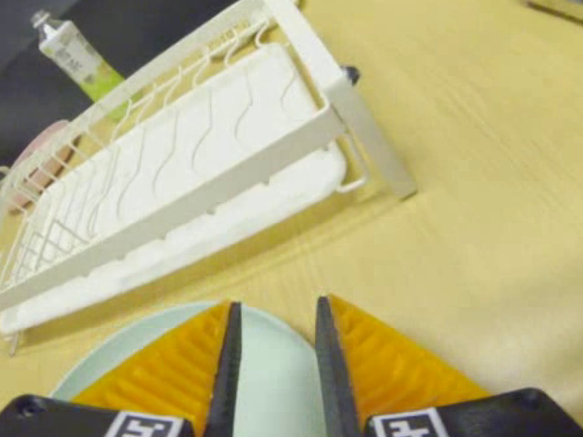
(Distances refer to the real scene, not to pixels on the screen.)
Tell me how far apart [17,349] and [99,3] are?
67.8 cm

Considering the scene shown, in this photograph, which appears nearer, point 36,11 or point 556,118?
point 556,118

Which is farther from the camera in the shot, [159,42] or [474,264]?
[159,42]

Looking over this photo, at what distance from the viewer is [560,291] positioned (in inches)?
5.86

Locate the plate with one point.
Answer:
(276,431)

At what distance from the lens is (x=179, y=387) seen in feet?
0.315

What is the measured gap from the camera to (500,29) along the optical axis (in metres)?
0.261

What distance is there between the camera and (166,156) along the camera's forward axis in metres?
0.384

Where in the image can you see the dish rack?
(177, 181)

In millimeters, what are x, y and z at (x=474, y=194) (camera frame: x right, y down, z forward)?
(92, -10, 200)

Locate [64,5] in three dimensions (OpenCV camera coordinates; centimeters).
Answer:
(-43.1, -43.5, 61.1)

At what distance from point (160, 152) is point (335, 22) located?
0.820 ft

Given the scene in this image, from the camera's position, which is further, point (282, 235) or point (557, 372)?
point (282, 235)

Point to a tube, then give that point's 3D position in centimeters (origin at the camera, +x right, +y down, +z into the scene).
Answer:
(75, 55), at (-29.6, -24.0, 47.7)

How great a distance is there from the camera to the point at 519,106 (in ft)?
0.702

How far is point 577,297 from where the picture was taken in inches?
5.63

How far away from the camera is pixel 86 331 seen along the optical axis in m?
0.290

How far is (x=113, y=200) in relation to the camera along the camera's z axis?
1.239 ft

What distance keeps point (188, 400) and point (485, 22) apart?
0.341 metres

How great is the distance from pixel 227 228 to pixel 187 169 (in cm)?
12.9
